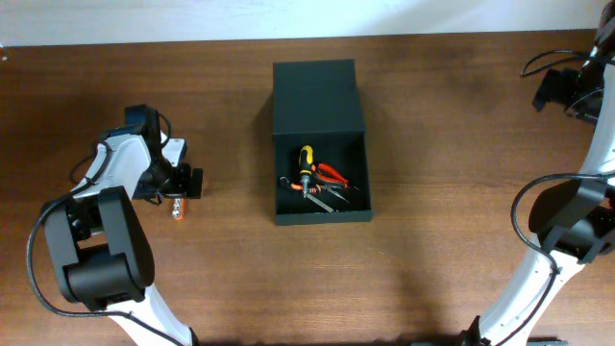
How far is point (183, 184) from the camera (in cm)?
84.8
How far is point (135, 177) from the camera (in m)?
0.615
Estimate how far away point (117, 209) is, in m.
0.492
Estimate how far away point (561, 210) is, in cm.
52.8
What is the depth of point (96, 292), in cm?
49.9
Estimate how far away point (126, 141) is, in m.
0.641
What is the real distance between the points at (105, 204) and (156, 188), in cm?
33.4
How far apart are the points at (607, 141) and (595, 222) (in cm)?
10.3
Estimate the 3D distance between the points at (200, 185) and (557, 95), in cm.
65.8
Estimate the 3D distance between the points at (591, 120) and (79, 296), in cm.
78.5
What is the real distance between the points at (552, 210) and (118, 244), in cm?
52.4
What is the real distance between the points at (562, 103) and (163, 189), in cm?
71.3
